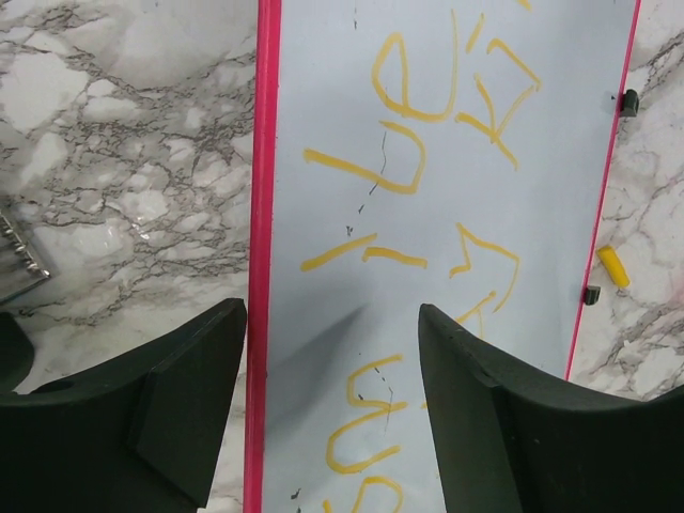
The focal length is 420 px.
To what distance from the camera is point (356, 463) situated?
0.191 meters

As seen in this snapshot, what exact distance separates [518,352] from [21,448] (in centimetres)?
27.8

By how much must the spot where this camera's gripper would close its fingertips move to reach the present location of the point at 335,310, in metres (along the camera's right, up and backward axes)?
(0.003, 0.000, -0.014)

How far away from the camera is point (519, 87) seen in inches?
8.55

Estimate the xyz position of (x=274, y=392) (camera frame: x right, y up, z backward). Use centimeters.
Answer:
(-2.6, -4.8, -15.2)

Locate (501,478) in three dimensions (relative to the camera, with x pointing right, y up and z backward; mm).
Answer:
(26, -36, -70)

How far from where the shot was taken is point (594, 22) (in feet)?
0.847

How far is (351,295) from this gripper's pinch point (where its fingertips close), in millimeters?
21

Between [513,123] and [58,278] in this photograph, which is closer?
[513,123]

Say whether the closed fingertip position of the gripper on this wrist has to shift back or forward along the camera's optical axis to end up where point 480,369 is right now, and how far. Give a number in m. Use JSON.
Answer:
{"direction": "back", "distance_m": 0.061}

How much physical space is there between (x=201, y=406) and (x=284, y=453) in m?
0.067

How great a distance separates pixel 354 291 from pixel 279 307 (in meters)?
0.035

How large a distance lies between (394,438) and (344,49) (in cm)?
17.4

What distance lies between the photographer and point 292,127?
135 millimetres

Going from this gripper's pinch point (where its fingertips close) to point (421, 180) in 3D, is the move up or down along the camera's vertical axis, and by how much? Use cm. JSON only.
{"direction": "up", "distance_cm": 5.4}

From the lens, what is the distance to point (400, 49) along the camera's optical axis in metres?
0.159

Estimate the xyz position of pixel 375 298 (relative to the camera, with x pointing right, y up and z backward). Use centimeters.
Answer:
(1.3, -1.6, -17.7)

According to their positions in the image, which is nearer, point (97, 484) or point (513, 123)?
point (97, 484)

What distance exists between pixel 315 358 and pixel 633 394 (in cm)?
39.0

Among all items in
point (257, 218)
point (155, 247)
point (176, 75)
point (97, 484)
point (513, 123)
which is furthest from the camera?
point (155, 247)

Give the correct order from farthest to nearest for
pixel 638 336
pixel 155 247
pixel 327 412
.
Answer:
pixel 638 336, pixel 155 247, pixel 327 412

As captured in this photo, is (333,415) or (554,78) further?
(554,78)

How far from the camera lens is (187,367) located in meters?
0.098

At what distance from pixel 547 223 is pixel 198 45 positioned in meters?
0.261

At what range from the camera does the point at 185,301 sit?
1.031 ft

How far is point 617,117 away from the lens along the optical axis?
31.2cm

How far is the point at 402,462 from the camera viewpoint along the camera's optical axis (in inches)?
8.47
